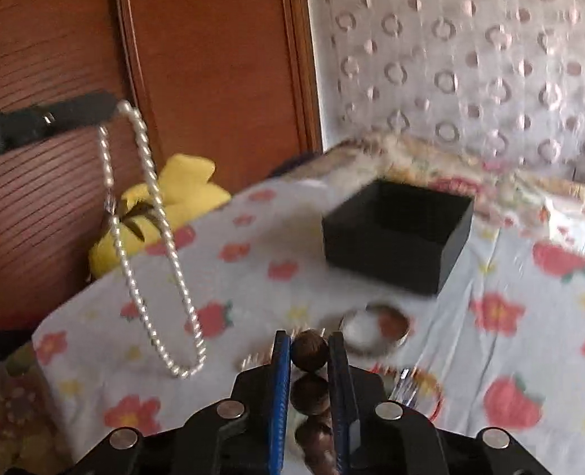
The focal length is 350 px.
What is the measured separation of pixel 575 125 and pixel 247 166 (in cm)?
178.3

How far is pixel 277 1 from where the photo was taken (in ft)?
3.687

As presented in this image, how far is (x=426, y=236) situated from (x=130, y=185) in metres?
0.821

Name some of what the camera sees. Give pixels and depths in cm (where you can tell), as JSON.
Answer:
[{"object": "silver bangle", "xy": [376, 328]}, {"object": "wooden wardrobe", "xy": [28, 47]}, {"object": "open black box", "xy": [395, 238], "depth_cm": 29.9}, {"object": "brown wooden bead bracelet", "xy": [311, 385]}, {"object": "red cord bracelet", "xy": [424, 393]}]

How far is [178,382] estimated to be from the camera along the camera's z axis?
0.264 m

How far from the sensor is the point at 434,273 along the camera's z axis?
0.289m

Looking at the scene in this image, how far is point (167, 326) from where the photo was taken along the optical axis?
32.5 cm

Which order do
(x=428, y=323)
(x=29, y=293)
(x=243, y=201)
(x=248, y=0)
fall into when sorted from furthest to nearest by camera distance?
(x=248, y=0) → (x=29, y=293) → (x=243, y=201) → (x=428, y=323)

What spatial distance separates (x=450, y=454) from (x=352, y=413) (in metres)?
0.026

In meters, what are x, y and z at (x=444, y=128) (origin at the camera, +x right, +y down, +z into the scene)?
(0.933, -0.690, 1.933)

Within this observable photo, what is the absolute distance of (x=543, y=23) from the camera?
48.31 inches

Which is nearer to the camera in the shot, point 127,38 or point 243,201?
point 243,201

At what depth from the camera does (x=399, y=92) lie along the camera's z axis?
6.575ft

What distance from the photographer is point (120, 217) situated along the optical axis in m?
0.708

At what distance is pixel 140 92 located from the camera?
821 mm

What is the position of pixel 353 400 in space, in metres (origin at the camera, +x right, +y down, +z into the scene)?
(0.015, 0.041, 0.079)

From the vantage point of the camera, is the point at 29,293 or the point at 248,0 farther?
the point at 248,0

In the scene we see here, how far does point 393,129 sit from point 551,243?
6.481ft
